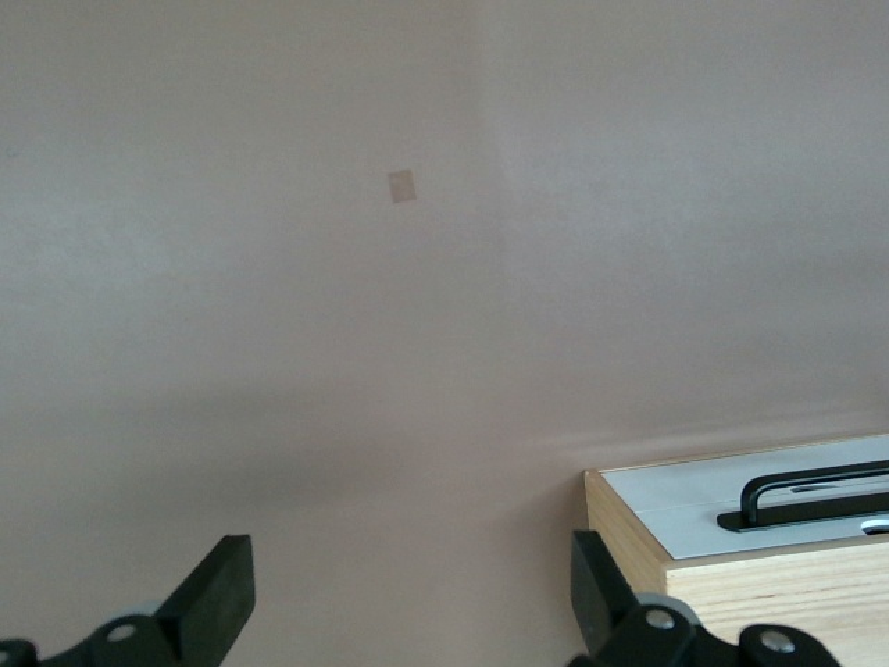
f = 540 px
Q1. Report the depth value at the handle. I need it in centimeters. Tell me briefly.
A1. 40.8 centimetres, roughly.

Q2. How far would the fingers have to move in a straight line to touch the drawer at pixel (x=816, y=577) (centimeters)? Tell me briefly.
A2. 34.2 centimetres away.

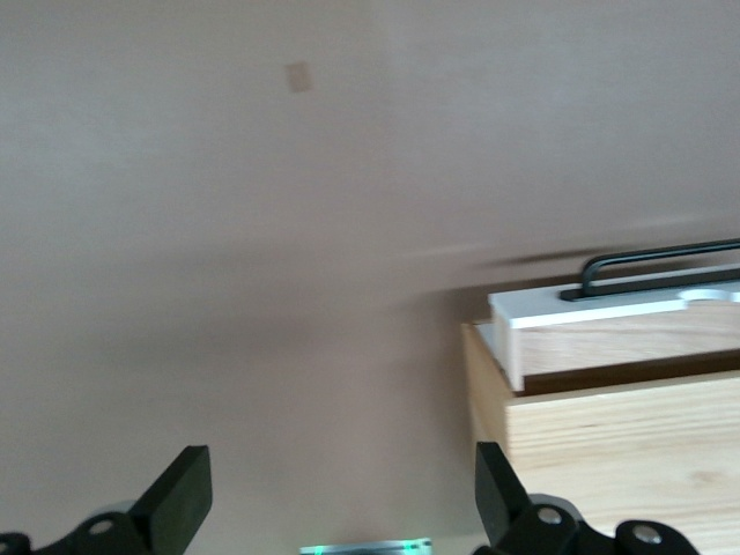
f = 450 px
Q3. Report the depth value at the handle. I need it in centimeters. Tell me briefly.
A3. 40.6 centimetres, roughly.

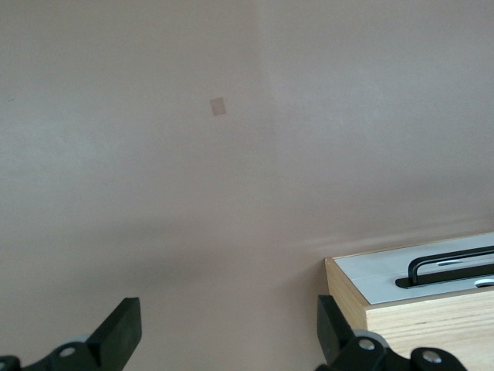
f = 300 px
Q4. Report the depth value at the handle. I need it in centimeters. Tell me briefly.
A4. 41.2 centimetres, roughly.

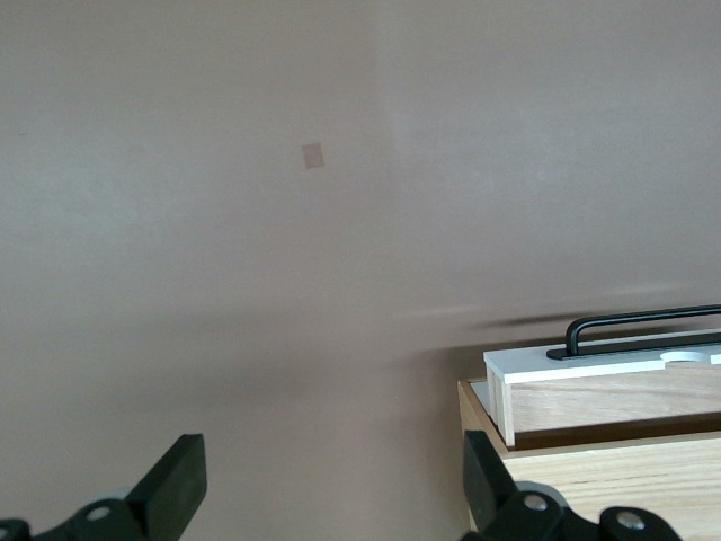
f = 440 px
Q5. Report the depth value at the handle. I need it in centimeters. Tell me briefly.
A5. 42.8 centimetres, roughly.

